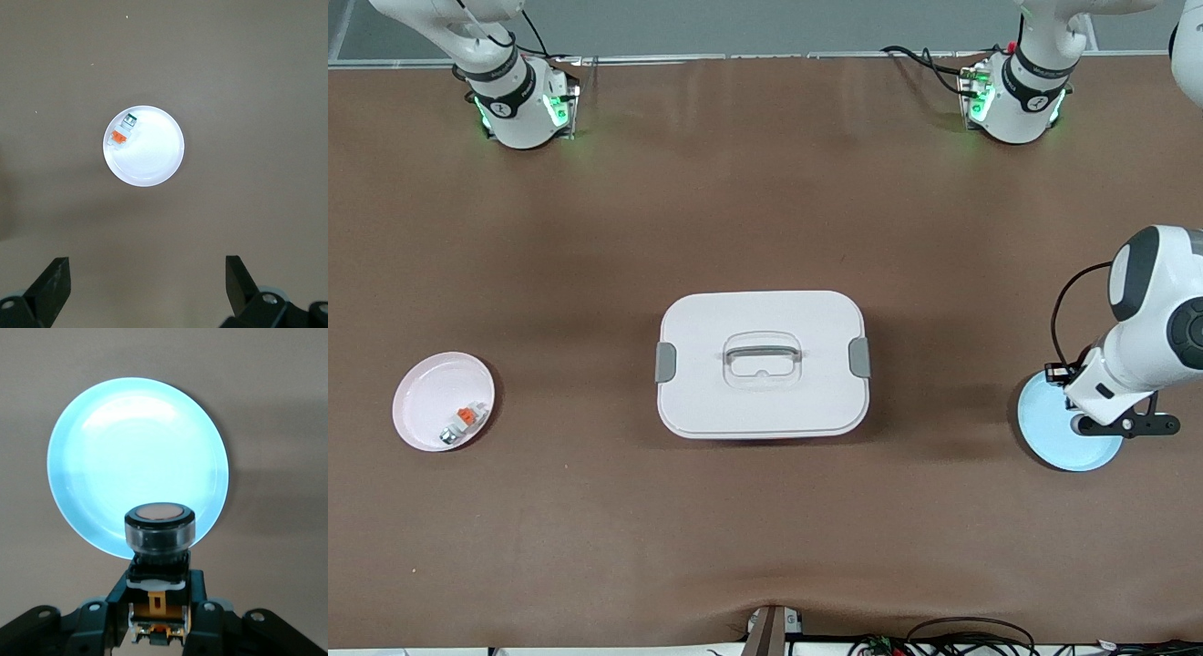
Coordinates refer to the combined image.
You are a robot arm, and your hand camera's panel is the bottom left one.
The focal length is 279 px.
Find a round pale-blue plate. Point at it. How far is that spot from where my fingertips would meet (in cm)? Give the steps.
Where the fingertips would meet: pixel (161, 595), depth ≈ 16.4 cm
Round pale-blue plate: pixel (120, 452), depth ≈ 28.4 cm
Forward = object depth - fingertip depth = 28.4 - 16.4 = 12.0 cm
Right of the fingertips ≈ -4.9 cm
Down from the fingertips ≈ -10.1 cm
Total distance = √(forward² + right² + down²) = √(12.0² + (-4.9)² + (-10.1)²) = 16.4 cm
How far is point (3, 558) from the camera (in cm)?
34.8
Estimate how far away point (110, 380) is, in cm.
27.2
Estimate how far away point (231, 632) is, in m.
0.11
